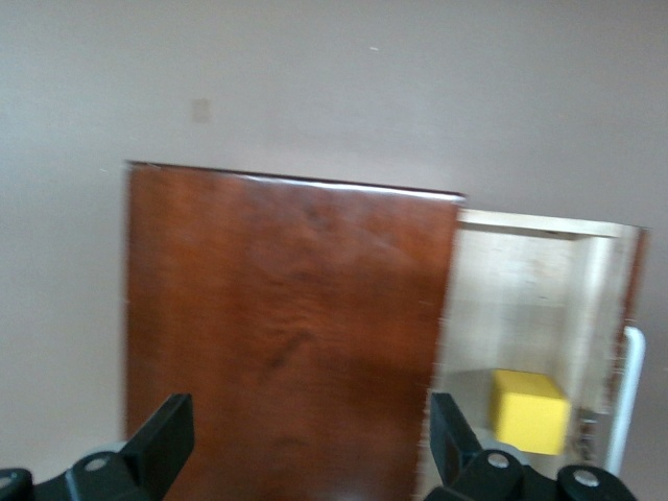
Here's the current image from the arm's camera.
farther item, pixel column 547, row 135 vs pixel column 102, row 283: pixel column 102, row 283
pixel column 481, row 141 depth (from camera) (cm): 45.3
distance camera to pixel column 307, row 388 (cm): 31.0
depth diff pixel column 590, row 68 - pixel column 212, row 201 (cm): 11.9
